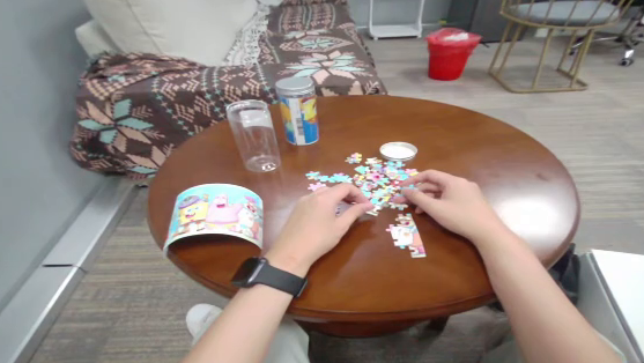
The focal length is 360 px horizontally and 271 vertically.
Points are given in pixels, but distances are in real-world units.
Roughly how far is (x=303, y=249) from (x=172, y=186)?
0.280 metres

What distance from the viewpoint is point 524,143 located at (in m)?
0.571

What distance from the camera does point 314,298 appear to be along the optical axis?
343mm

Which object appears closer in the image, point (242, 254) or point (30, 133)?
point (242, 254)

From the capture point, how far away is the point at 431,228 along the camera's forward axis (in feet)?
1.331

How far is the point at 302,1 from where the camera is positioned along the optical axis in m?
2.597

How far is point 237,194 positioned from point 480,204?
0.898ft

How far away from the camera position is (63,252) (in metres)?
1.078

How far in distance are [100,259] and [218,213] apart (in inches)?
38.63

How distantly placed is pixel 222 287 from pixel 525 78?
2.373 metres

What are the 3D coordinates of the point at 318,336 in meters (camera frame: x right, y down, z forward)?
(-0.009, 0.505, 0.838)

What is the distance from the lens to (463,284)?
1.114ft

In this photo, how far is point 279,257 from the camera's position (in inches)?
13.18

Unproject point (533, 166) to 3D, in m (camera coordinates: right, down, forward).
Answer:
(0.304, -0.028, 0.516)

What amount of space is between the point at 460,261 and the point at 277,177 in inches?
12.73

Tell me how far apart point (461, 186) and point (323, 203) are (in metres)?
0.153

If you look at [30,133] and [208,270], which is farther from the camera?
[30,133]

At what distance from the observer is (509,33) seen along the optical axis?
7.281 ft

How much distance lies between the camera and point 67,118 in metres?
1.230

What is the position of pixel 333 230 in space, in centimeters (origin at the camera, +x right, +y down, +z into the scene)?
(1.2, 6.6, 36.0)
